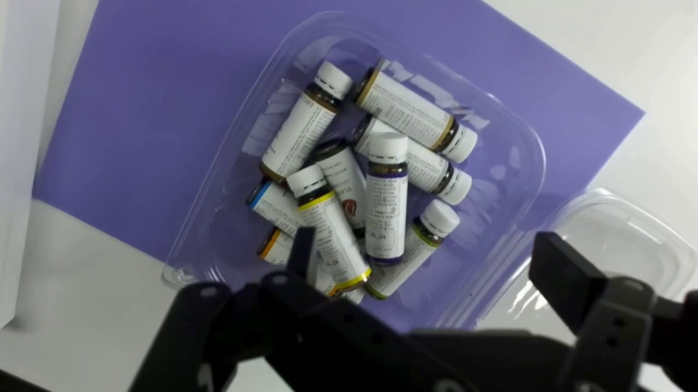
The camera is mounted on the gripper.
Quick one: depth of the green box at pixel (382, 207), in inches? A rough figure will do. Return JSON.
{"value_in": null}
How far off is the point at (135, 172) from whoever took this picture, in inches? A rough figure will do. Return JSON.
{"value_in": 11}
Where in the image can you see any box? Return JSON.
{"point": [490, 177]}
